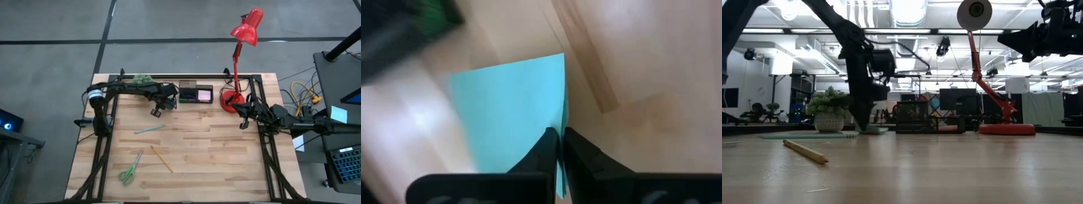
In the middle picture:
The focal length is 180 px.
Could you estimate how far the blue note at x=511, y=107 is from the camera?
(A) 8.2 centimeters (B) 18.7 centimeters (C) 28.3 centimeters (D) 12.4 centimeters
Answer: D
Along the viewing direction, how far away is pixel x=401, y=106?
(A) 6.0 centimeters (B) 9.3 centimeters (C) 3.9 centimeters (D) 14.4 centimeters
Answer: D
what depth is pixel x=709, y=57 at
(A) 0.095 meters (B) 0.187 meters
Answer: A
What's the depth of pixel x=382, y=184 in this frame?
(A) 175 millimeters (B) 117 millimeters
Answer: A
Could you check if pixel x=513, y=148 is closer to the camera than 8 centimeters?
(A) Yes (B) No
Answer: B
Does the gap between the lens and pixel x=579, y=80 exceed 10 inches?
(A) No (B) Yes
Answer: A
